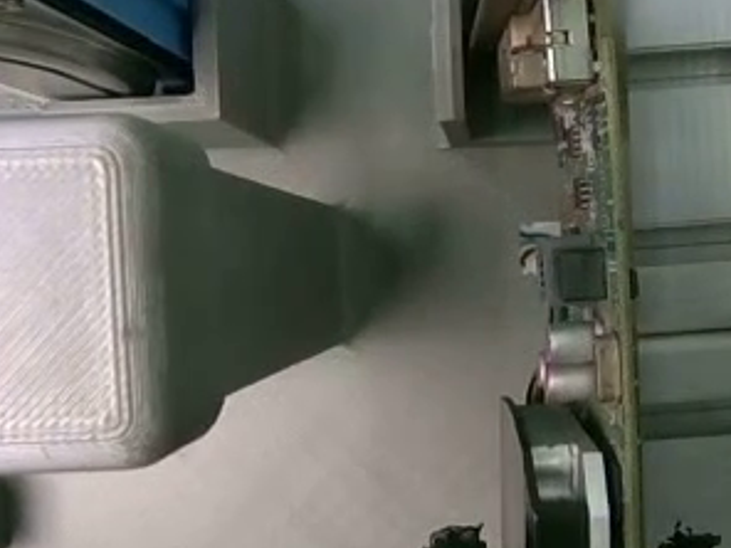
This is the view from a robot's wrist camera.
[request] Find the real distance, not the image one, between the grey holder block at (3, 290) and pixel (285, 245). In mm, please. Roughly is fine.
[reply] About 65 mm, straight-line.
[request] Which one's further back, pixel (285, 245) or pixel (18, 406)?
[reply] Farther: pixel (285, 245)
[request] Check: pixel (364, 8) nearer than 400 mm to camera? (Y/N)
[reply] Y
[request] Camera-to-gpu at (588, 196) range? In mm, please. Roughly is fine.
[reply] I'd estimate 144 mm.
